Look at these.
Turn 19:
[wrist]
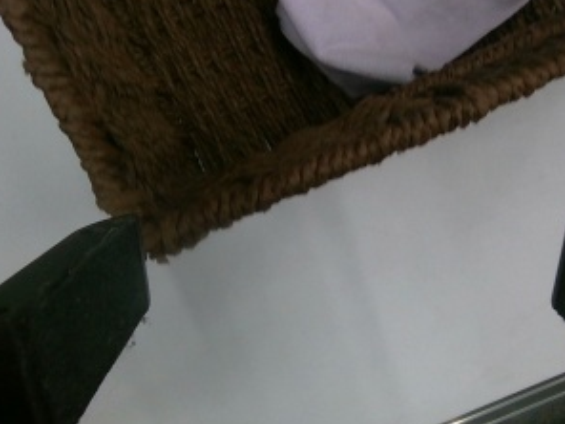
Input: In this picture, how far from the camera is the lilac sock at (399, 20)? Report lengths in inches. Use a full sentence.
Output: From the lens, the lilac sock at (399, 20) is about 7.5 in away.
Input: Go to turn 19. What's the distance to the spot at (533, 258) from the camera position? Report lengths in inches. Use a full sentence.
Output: The spot at (533, 258) has a depth from the camera of 9.4 in.
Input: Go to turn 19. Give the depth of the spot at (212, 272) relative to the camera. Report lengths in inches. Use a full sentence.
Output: The distance from the camera to the spot at (212, 272) is 9.5 in.
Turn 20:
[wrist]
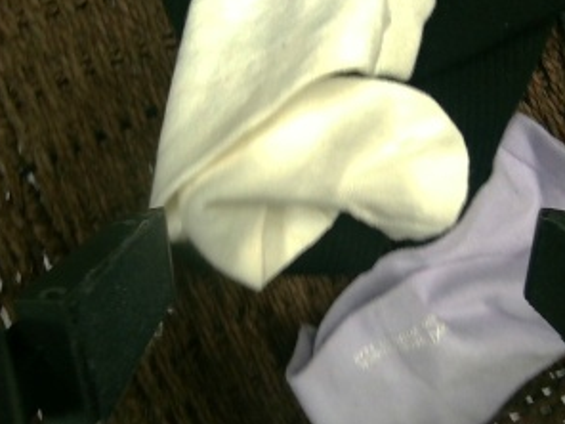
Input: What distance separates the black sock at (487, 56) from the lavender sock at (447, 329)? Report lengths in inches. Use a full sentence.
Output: The black sock at (487, 56) and the lavender sock at (447, 329) are 4.4 in apart.
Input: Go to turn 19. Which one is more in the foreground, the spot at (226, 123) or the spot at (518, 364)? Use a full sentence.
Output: Out of the spot at (226, 123) and the spot at (518, 364), closest to the camera is the spot at (226, 123).
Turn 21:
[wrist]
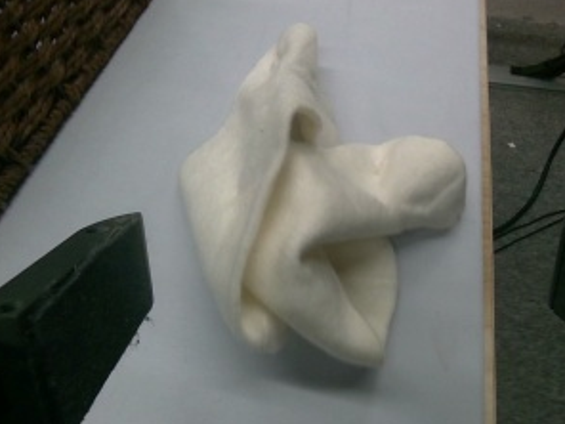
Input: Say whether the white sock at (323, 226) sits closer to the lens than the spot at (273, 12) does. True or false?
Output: true
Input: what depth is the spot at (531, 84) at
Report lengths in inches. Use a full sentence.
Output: From the viewpoint of this photo, the spot at (531, 84) is 41.8 in away.
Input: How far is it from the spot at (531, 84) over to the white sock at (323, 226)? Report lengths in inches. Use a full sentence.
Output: Taking depth into account, the spot at (531, 84) and the white sock at (323, 226) are 47.3 in apart.
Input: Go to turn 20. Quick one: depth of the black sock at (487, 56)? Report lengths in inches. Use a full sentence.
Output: The black sock at (487, 56) appears at a camera distance of 6.3 in.
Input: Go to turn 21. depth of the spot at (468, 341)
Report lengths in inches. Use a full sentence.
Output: From the lens, the spot at (468, 341) is about 5.4 in away.
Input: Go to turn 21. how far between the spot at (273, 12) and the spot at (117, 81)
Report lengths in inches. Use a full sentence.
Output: The distance separating the spot at (273, 12) and the spot at (117, 81) is roughly 4.1 in.
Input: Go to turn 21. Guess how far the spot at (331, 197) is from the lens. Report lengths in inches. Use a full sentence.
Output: The camera is separated from the spot at (331, 197) by 4.9 in.
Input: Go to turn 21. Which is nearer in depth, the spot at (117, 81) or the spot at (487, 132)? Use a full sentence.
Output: Of the spot at (117, 81) and the spot at (487, 132), nearest the camera position is the spot at (487, 132).
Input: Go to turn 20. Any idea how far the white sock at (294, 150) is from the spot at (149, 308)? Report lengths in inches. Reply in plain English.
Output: Straight-line distance, the white sock at (294, 150) to the spot at (149, 308): 2.9 in.
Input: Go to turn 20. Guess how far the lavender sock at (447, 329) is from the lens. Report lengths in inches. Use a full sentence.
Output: Looking through the camera, the lavender sock at (447, 329) is about 6.6 in away.
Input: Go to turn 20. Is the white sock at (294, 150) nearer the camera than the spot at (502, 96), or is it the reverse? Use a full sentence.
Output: Comparing the white sock at (294, 150) and the spot at (502, 96), the smaller distance from the camera belongs to the white sock at (294, 150).
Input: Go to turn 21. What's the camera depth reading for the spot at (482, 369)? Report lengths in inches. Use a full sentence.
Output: Along the camera's viewing axis, the spot at (482, 369) is 5.2 in out.
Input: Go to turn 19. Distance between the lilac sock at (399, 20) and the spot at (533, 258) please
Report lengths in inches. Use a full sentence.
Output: The estimated distance from the spot at (533, 258) to the lilac sock at (399, 20) is 6.4 in.
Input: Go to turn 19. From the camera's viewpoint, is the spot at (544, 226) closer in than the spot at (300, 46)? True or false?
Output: false
